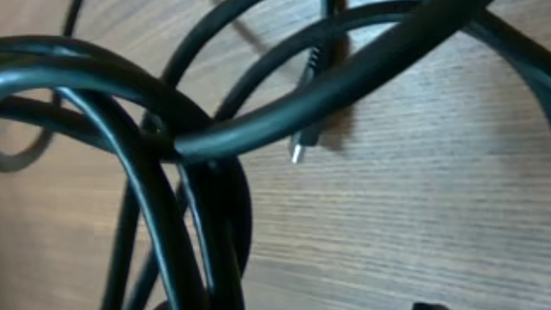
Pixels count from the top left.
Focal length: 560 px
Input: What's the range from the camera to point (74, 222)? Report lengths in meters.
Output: 0.518 m
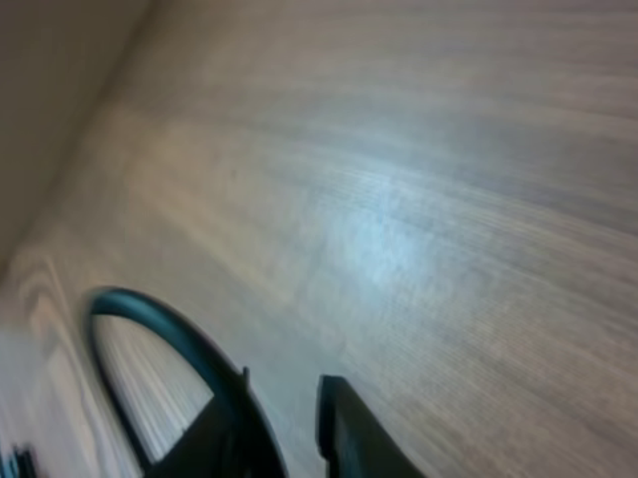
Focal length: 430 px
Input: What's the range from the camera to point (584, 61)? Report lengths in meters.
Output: 0.287 m
